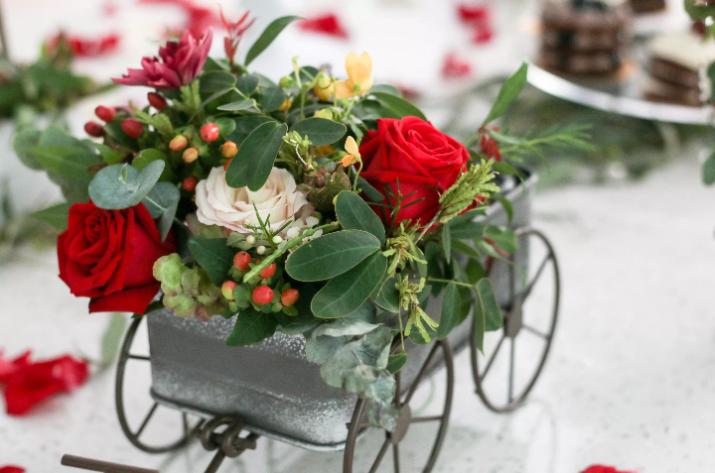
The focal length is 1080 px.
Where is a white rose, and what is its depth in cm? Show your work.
Location: (244, 199)
Opposite edges: (196, 201), (314, 207)
Span in pixels = sqrt((314 - 196)**2 + (207 - 201)**2) = 118 px
Actual span ~ 5.6 cm
Depth = focal length * actual span / span in pixels = 1080 * 5.6 / 118 = 51.3 cm
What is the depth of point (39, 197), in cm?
89.8
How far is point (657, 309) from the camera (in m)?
0.83
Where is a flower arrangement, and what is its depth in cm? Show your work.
Location: (281, 206)
Opposite edges: (19, 151), (511, 250)
Span in pixels = sqrt((511 - 19)**2 + (250 - 151)**2) = 502 px
Actual span ~ 24.1 cm
Depth = focal length * actual span / span in pixels = 1080 * 24.1 / 502 = 51.8 cm
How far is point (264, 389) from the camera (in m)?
0.56
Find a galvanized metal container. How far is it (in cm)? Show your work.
Location: (284, 365)
Opposite edges: (162, 404), (525, 261)
Span in pixels = sqrt((525 - 162)**2 + (404 - 261)**2) = 390 px
Actual span ~ 20.5 cm
Depth = focal length * actual span / span in pixels = 1080 * 20.5 / 390 = 56.8 cm
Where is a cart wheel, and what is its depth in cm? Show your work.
Location: (520, 322)
Opposite edges: (497, 412), (542, 235)
Span in pixels = sqrt((542 - 497)**2 + (412 - 235)**2) = 183 px
Actual span ~ 12.2 cm
Depth = focal length * actual span / span in pixels = 1080 * 12.2 / 183 = 72.0 cm
